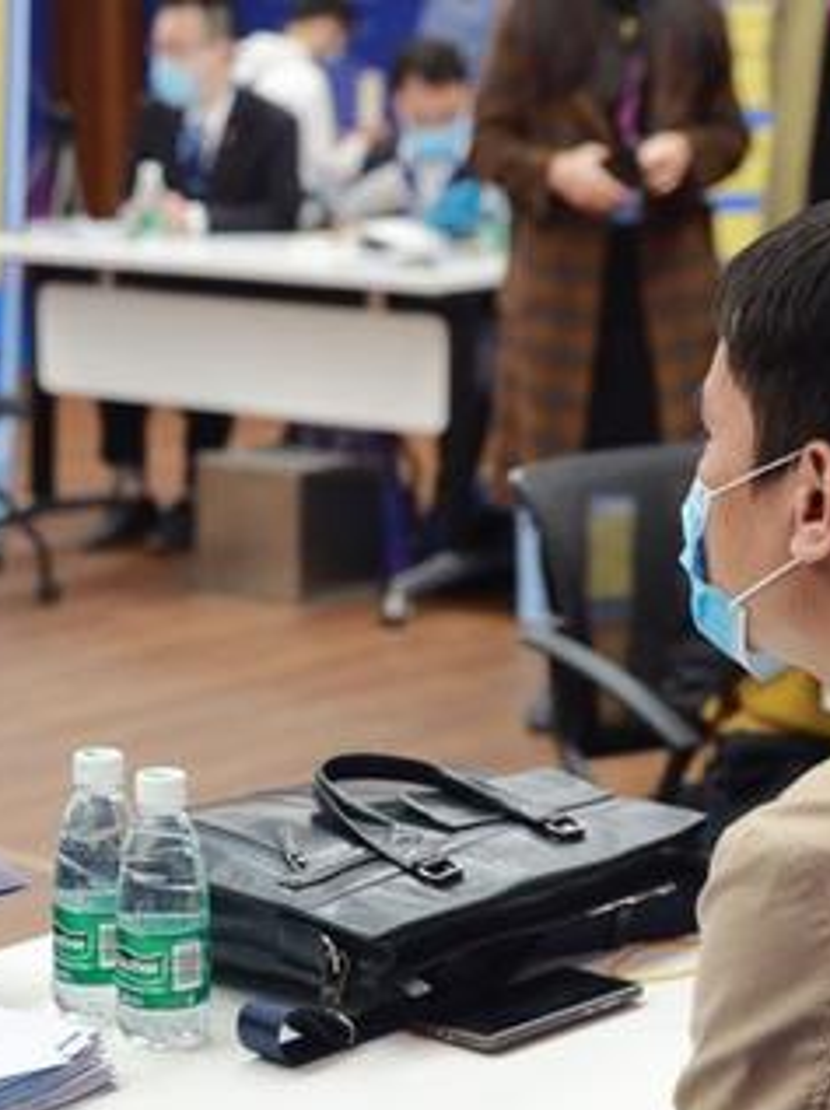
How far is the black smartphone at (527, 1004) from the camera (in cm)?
231.4
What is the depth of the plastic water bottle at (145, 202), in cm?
799.6
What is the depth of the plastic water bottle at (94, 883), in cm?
233.4
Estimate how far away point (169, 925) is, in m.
2.256
